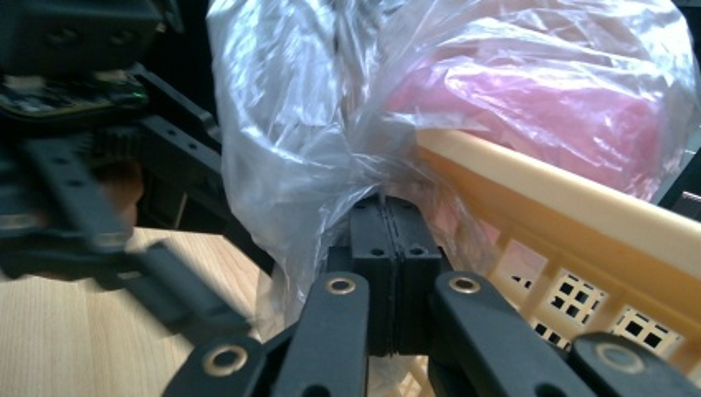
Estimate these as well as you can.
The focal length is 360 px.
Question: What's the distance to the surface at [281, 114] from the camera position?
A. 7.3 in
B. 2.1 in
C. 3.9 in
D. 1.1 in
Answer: C

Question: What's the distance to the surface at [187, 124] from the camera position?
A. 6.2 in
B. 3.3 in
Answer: A

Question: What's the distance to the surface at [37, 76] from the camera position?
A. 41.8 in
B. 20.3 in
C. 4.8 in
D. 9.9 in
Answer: C

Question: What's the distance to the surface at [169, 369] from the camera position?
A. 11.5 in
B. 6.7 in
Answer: A

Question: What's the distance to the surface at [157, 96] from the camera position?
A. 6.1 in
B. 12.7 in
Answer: A

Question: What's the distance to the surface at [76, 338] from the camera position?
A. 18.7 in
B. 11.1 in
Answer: B

